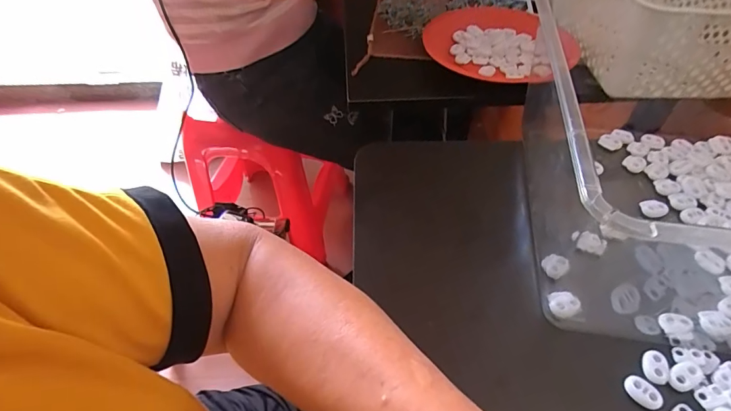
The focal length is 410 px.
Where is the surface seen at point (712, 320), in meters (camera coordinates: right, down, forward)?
(0.255, 0.084, 0.305)

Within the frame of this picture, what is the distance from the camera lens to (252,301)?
0.278m

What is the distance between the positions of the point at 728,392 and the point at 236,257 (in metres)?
0.335

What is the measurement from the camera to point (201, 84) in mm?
840

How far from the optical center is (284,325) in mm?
261

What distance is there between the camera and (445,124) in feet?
2.165

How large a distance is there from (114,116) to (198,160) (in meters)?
1.068

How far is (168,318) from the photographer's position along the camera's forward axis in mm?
240

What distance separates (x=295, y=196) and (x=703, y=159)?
97.7cm

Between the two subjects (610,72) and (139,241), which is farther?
(610,72)

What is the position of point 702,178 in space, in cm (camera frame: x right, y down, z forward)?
(32.8, -2.6, 40.4)

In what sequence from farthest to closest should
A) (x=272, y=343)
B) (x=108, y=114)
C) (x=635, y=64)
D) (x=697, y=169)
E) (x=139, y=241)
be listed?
1. (x=108, y=114)
2. (x=635, y=64)
3. (x=697, y=169)
4. (x=272, y=343)
5. (x=139, y=241)

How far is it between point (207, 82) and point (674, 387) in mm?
841

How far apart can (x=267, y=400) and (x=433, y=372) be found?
0.304 meters

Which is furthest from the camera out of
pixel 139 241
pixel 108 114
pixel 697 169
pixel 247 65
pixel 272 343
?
pixel 108 114

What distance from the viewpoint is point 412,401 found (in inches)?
8.28

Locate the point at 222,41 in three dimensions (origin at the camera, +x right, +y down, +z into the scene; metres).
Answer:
(-0.263, -0.303, 0.764)

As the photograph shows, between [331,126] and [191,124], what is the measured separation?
1.156 feet

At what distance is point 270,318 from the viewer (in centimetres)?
26.8

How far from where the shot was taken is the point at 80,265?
0.193 meters

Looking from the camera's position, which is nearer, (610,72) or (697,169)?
(697,169)

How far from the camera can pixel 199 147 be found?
1.040m

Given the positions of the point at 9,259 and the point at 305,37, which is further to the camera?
the point at 305,37
